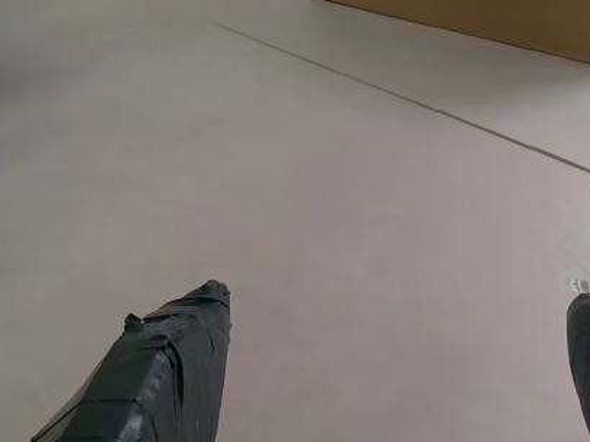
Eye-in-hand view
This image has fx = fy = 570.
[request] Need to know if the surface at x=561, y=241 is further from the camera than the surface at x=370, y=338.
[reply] yes
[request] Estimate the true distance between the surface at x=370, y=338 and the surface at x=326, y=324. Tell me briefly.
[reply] Close to 1.5 centimetres.
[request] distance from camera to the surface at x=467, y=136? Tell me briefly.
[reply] 26.6 centimetres.
